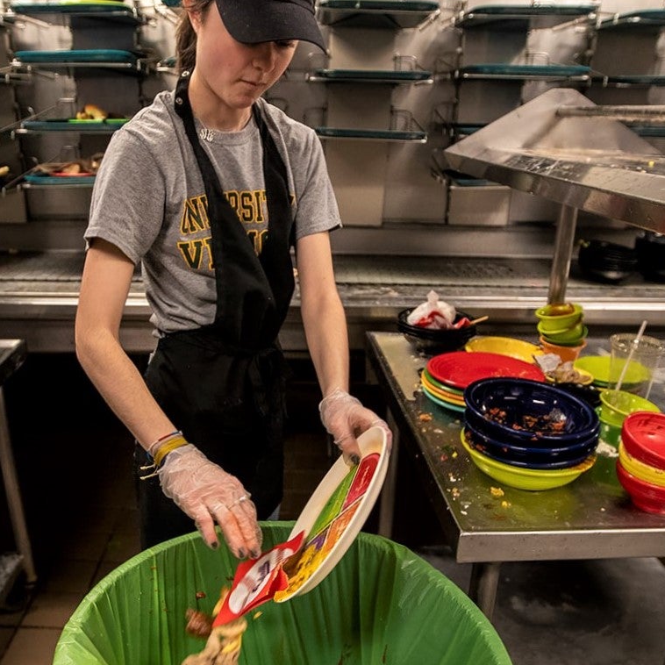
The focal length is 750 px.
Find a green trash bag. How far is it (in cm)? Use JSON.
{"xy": [287, 662], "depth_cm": 105.5}
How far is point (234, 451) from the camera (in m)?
1.272
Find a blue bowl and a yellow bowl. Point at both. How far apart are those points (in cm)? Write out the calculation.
Blue bowl: pixel (528, 412), depth ≈ 118.1 cm
Yellow bowl: pixel (521, 473), depth ≈ 105.1 cm
Gap across the image ≈ 8.4 cm
Depth gap = 118.1 − 105.1 = 13.0 cm
Straight-line distance = √(gap across the image² + depth gap²) = √(8.4² + 13.0²) = 15.5 cm
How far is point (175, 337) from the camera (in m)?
1.181
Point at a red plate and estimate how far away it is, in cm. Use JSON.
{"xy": [478, 368], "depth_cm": 138.2}
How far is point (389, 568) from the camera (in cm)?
101.1
